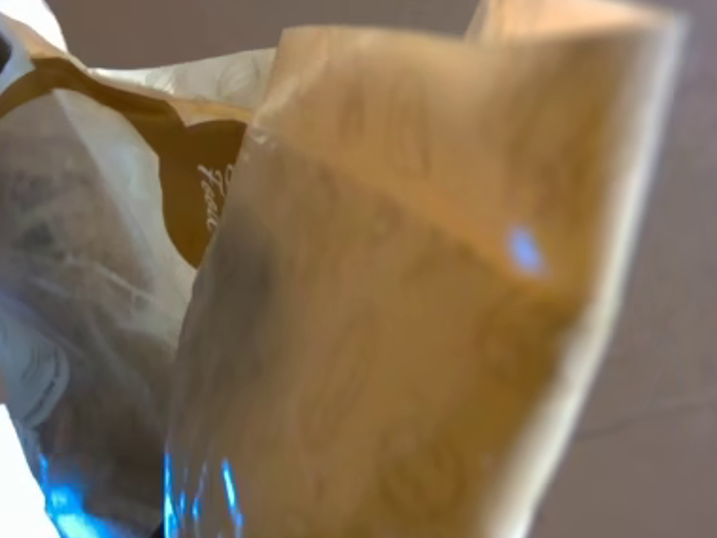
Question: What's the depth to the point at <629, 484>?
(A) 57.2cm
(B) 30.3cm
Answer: (B) 30.3cm

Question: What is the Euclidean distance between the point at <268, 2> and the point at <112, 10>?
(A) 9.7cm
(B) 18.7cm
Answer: (A) 9.7cm

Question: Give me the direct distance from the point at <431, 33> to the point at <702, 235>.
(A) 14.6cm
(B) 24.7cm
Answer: (A) 14.6cm

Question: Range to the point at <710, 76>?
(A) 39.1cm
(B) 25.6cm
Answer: (B) 25.6cm

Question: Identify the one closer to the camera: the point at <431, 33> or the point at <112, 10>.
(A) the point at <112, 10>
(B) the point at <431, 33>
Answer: (B) the point at <431, 33>

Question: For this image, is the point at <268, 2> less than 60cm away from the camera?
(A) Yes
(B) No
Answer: (A) Yes

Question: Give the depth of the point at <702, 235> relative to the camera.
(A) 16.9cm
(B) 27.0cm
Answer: (B) 27.0cm

